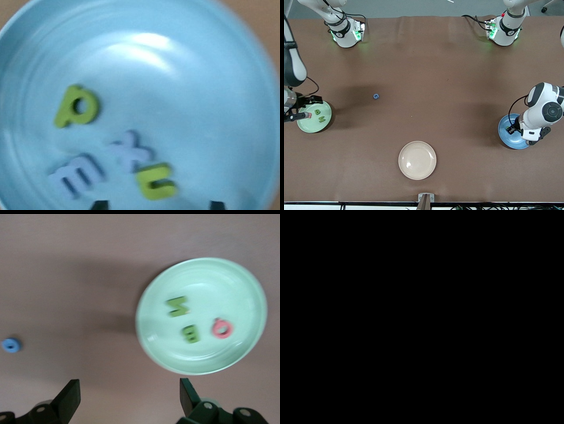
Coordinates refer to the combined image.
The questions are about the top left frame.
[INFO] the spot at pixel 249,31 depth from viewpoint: 19.0 cm
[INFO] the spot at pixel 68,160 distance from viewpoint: 22.4 cm
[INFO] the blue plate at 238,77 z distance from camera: 18.5 cm
